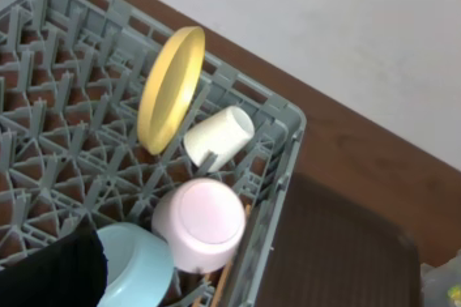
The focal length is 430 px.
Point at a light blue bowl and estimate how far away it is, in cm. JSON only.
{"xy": [139, 255], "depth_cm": 42.7}
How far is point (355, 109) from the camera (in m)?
0.94
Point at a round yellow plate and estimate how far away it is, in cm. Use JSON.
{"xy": [176, 67], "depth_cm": 55.7}
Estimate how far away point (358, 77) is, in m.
0.88
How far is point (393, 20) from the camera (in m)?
0.78
